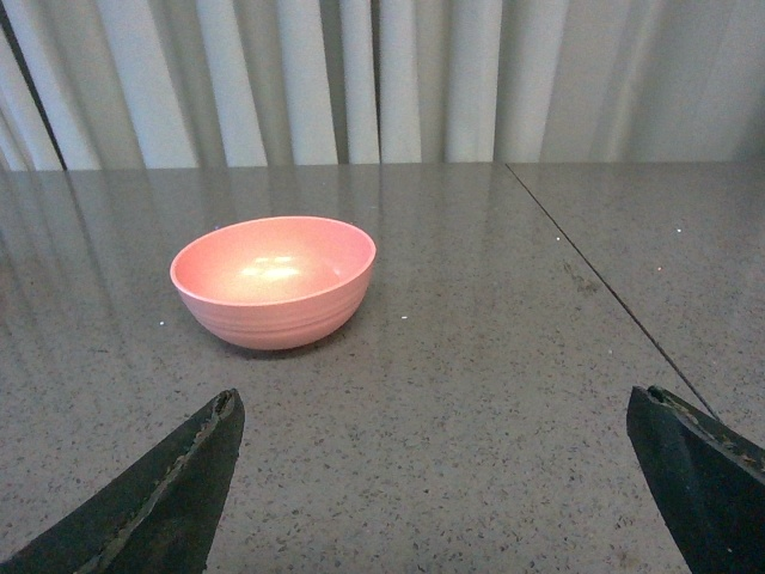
Find: distance between gripper tips and the bowl @ (274,280).
30.4 centimetres
